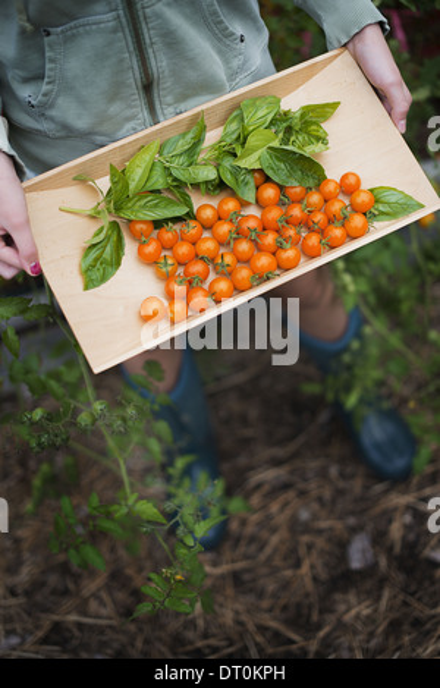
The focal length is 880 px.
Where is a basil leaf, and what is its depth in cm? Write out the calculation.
Pixel: (150, 207)
Edges: (116, 209), (187, 207)
Span in the image = sqrt((187 - 116)^2 + (209 - 207)^2) = 71 px
Actual span ≈ 8.2 cm
Distance from the camera = focal length * actual span / span in the image = 880 * 8.2 / 71 = 101.6 cm
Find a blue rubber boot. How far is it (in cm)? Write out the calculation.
Pixel: (191, 434)
Edges: (184, 349), (217, 544)
Span in the image = sqrt((217 - 184)^2 + (544 - 349)^2) = 198 px
Actual span ≈ 28.8 cm
Distance from the camera = focal length * actual span / span in the image = 880 * 28.8 / 198 = 128.0 cm
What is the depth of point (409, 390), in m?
1.417
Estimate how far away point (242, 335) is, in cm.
146.7
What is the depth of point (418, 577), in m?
1.239
